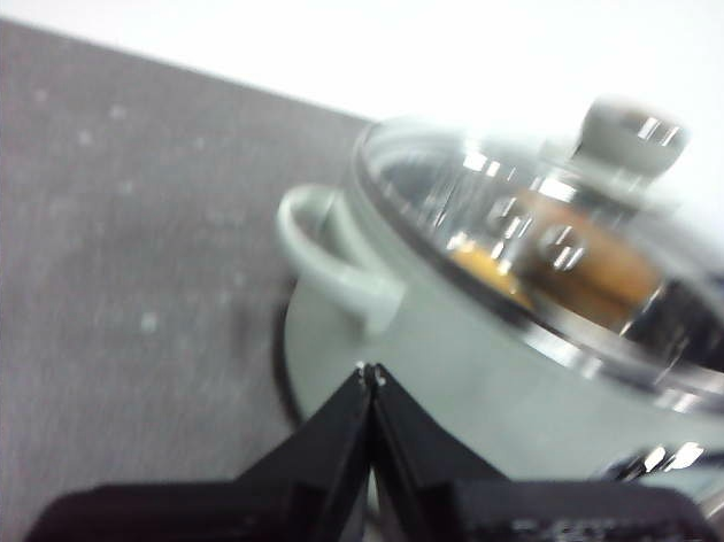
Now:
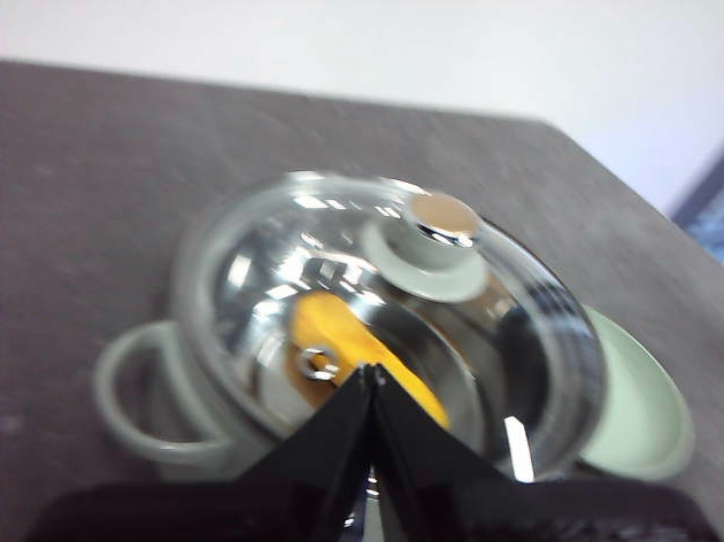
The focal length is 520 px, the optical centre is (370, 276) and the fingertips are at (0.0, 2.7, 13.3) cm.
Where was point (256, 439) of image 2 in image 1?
[438, 287]
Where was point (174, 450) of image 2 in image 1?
[350, 282]
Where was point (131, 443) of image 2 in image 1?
[310, 267]
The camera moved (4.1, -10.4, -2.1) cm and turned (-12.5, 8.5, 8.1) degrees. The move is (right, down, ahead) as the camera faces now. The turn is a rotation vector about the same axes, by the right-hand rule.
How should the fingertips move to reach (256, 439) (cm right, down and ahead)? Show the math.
In image 1: (438, 287)
Lens distortion: small
With the camera's turn undone = (438, 287) rotated by (12.5, -8.5, -8.1) degrees = (354, 168)
Parallax in y = 168 - 439 = -271 px
Pixels from centre = 168 - 276 = -108 px
Depth = (focal length * move down - pixels from centre * move ahead) / parallax = (520 * (-10.4) - (-108) * (-2.1)) / (-271) = (-5408 - 226.8) / (-271) = -5634.8 / (-271) = 20.8 cm
Right of the camera = (x - centre x) * depth / focal length = (256 - 370) * 20.8 / 520 = -4.6 cm
Down from the camera = (y - centre y) * depth / focal length = (439 - 276) * 20.8 / 520 = 6.5 cm
From the fingertips = (right, down, depth) - fingertips = (-4.6, 6.5, 20.8) - (0.0, 2.7, 13.3) = (-4.6, 3.8, 7.5) cm
If I closed now, would that point be between the fingertips? no
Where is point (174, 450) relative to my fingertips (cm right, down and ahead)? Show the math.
In image 1: (350, 282)
Lens distortion: small
With the camera's turn undone = (350, 282) rotated by (12.5, -8.5, -8.1) degrees = (263, 175)
Parallax in y = 175 - 450 = -275 px
Pixels from centre = 175 - 276 = -101 px
Depth = (focal length * move down - pixels from centre * move ahead) / parallax = (520 * (-10.4) - (-101) * (-2.1)) / (-275) = (-5408 - 212.1) / (-275) = -5620.1 / (-275) = 20.4 cm
Right of the camera = (x - centre x) * depth / focal length = (174 - 370) * 20.4 / 520 = -7.7 cm
Down from the camera = (y - centre y) * depth / focal length = (450 - 276) * 20.4 / 520 = 6.8 cm
From the fingertips = (right, down, depth) - fingertips = (-7.7, 6.8, 20.4) - (0.0, 2.7, 13.3) = (-7.7, 4.1, 7.1) cm
If I closed now, would that point be between the fingertips? no
